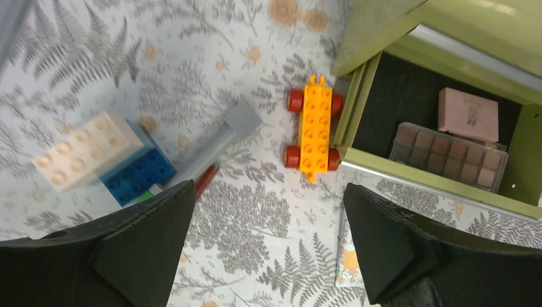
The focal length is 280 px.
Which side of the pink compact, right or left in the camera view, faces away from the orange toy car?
right
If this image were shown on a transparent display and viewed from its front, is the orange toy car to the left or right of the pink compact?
left
